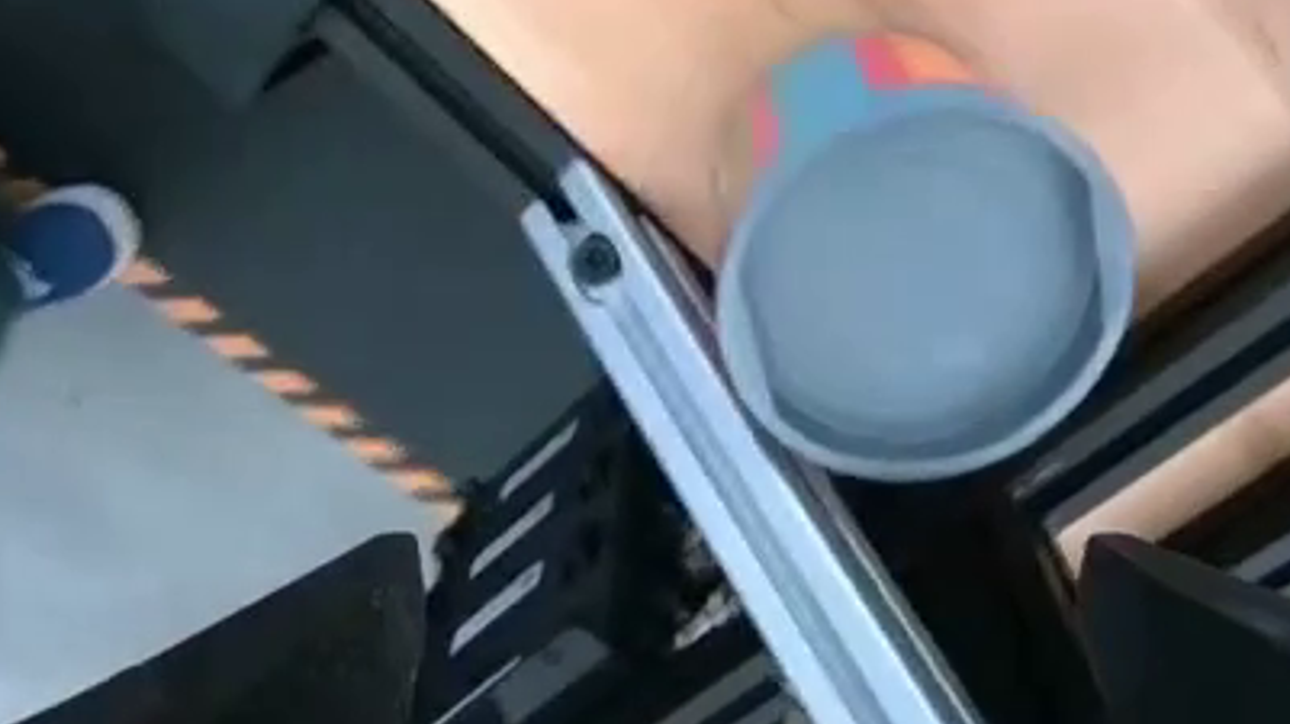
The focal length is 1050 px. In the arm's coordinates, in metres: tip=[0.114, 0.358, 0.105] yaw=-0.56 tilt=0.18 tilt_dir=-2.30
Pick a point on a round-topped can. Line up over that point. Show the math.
Round-topped can: at (924, 275)
Where the gripper would land: (752, 301)
Offset right in the picture ≈ 0.026 m
Offset up in the picture ≈ 0.005 m
Picture right, in the arm's axes = (cos(yaw), sin(yaw)) = (cos(-0.56), sin(-0.56)) = (0.847, -0.531)
Picture up, in the arm's axes = (-sin(yaw), cos(yaw)) = (0.531, 0.847)
Move = offset right · picture right + offset up · picture up = 0.026 · (0.847, -0.531) + 0.005 · (0.531, 0.847) = (0.025, -0.010) m
New position = tip + move = (0.114, 0.358) + (0.025, -0.010) = (0.139, 0.348) m
Length of the move = √(0.025² + (-0.010)²) = 0.027 m
Lined up before the move (within 0.02 m)? 0.027 ≥ 0.02, so no
